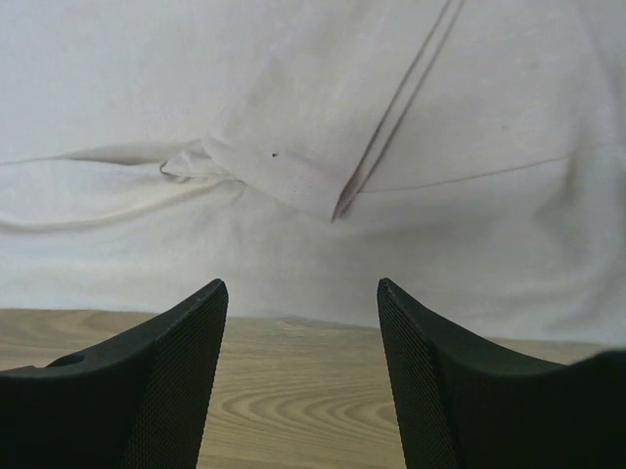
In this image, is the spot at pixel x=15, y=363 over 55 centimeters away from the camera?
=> No.
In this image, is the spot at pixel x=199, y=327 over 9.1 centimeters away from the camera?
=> Yes.
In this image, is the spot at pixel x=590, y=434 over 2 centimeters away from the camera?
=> Yes.
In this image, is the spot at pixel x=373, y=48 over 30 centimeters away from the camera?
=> No.
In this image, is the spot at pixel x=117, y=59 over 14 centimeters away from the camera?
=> Yes.
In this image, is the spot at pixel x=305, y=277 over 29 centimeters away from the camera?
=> No.
